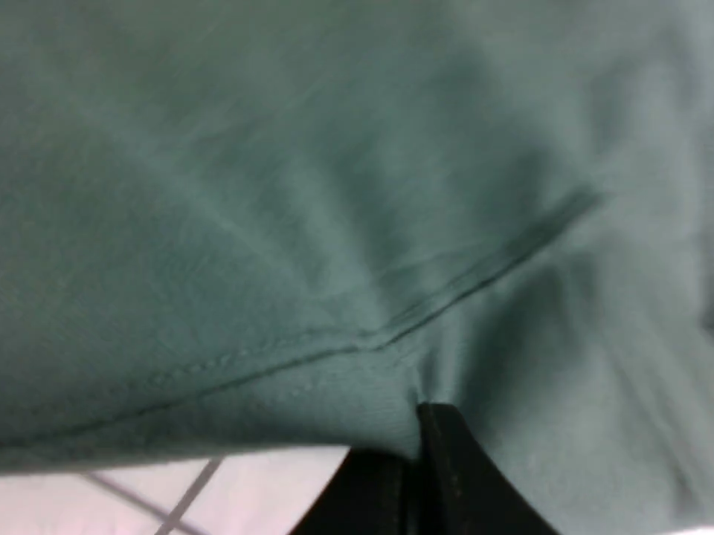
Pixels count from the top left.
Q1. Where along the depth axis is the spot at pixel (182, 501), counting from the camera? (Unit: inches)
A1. approx. 6.2 in

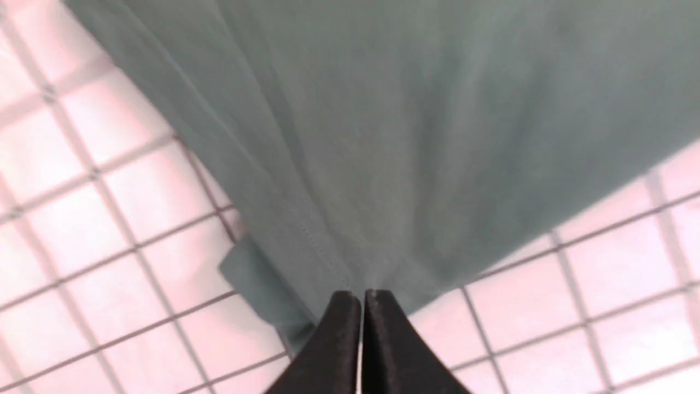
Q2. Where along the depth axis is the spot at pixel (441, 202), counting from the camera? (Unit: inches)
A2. approx. 9.0 in

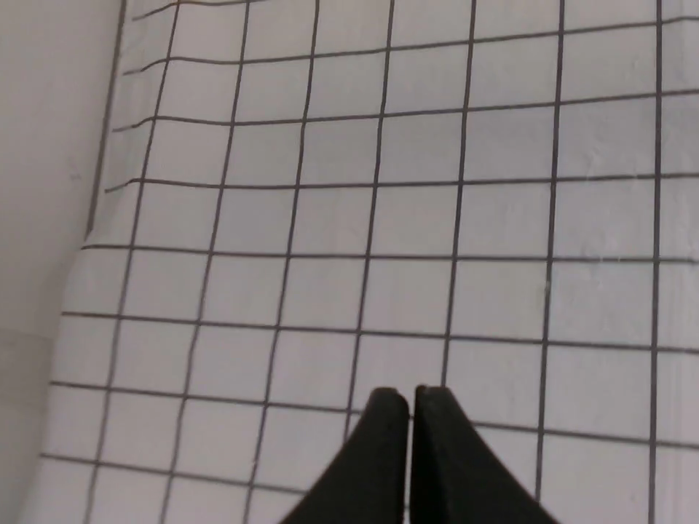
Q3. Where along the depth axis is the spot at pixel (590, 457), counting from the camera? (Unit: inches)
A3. approx. 11.1 in

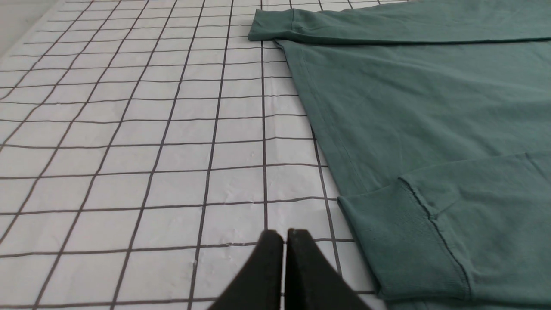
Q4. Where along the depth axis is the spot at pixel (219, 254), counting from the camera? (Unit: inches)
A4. approx. 10.4 in

